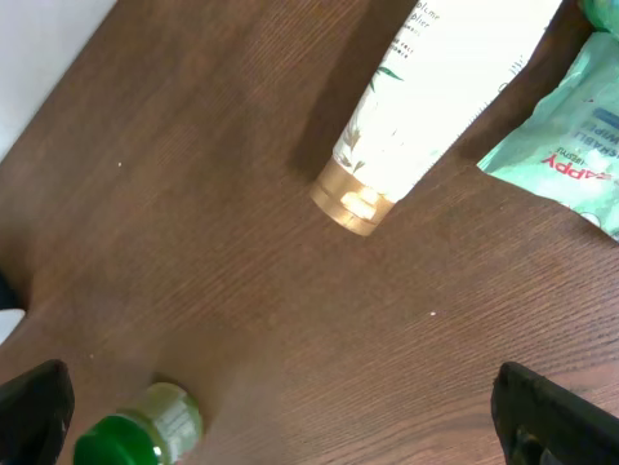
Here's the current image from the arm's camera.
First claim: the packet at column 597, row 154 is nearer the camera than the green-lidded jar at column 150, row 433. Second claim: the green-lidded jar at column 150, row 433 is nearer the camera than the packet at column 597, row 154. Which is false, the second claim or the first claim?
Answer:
The second claim
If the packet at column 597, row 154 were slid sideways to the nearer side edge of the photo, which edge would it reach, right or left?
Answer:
Right
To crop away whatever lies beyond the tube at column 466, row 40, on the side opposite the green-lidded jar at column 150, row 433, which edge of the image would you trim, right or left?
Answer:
Right
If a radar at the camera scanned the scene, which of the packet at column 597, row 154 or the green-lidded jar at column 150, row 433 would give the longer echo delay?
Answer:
The green-lidded jar
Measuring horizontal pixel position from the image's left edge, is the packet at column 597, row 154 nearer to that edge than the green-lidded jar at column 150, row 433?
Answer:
No
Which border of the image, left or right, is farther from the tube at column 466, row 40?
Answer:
Left
